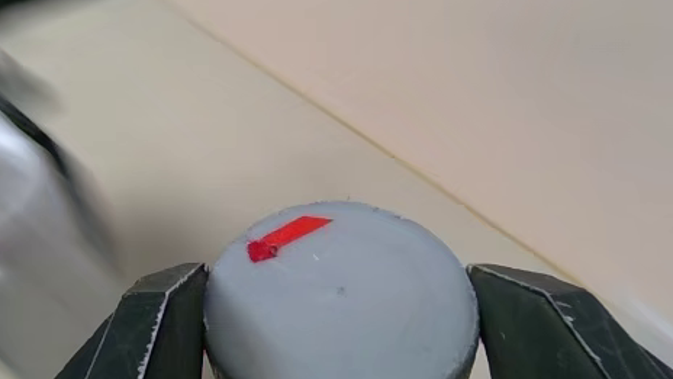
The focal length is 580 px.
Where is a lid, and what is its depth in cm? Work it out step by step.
Location: (340, 320)
Edges: (205, 327), (477, 327)
Span in pixels = 477 - 205 = 272 px
Physical span: about 4.4 cm
Distance from the camera = focal length * physical span / span in pixels = 580 * 4.4 / 272 = 9.4 cm
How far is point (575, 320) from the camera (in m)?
0.07
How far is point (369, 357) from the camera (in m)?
0.09
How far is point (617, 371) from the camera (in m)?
0.06
